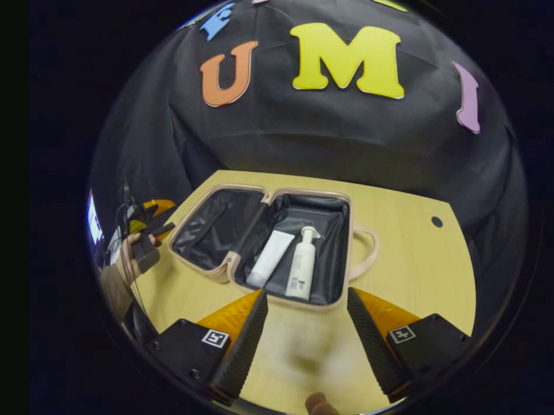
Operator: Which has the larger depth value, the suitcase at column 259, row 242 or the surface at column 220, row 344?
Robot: The suitcase at column 259, row 242 is more distant.
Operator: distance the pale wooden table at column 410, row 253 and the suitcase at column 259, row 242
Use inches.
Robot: It's about 15.0 in.
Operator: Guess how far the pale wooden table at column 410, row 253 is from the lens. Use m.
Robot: Roughly 0.383 m.
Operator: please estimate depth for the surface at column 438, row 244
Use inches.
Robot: 14.9 in.
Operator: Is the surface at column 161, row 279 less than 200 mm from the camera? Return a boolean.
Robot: false
